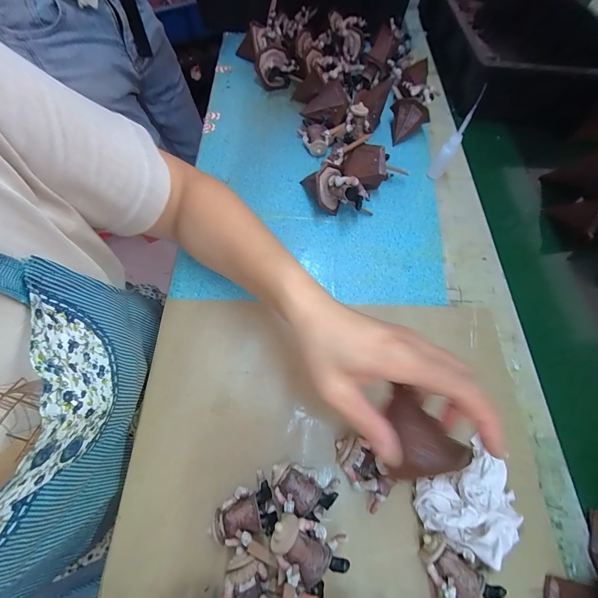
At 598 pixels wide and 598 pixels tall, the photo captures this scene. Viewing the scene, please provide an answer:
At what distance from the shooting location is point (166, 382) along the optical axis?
1.037ft

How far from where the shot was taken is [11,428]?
0.18 m

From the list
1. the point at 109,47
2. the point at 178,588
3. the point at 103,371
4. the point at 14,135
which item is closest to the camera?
the point at 14,135

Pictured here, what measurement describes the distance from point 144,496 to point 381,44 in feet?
2.51

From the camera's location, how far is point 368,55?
1.736 ft

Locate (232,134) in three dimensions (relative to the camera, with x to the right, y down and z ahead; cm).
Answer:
(-11.3, -27.8, 49.5)

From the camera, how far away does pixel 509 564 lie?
0.26 m

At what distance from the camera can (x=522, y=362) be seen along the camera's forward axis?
34.8cm

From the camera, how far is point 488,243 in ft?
1.39

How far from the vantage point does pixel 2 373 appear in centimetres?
16.9

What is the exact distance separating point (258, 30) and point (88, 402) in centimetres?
67.1

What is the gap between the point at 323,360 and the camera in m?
0.20

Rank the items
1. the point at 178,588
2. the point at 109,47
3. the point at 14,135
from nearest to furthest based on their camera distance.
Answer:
the point at 14,135 < the point at 178,588 < the point at 109,47

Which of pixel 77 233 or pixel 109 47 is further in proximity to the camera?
pixel 109 47

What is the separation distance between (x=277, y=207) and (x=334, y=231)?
9.1cm

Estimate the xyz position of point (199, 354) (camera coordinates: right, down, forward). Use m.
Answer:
(-0.112, 0.063, 0.329)

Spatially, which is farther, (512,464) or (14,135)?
(512,464)

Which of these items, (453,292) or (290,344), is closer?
(290,344)

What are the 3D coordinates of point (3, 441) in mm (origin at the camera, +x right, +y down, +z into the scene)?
(-179, 86, 176)

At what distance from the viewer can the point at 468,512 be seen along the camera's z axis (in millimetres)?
247

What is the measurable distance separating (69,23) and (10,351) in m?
0.58

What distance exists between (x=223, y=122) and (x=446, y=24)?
553 millimetres

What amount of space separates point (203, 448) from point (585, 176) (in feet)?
2.33
